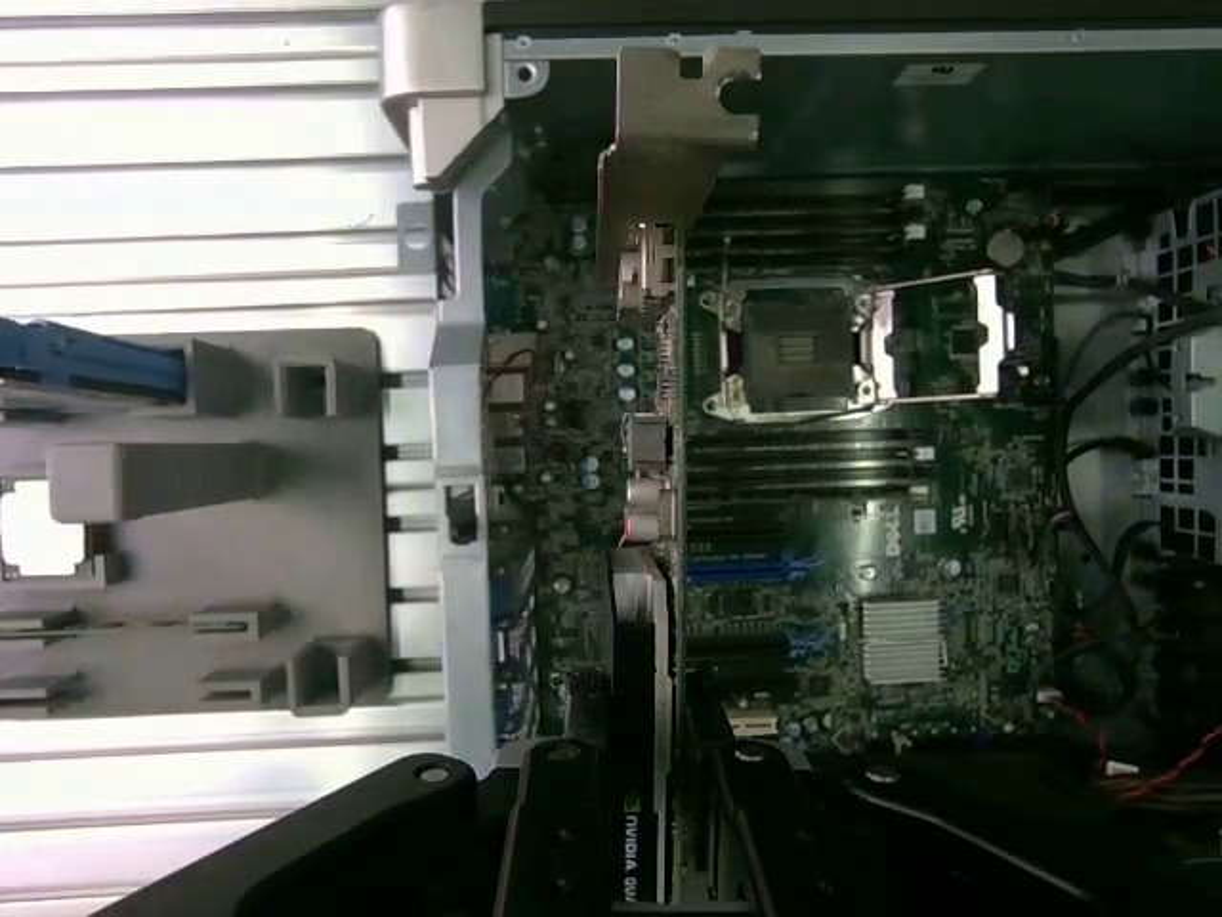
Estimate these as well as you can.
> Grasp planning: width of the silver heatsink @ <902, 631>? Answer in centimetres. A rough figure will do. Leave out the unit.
4
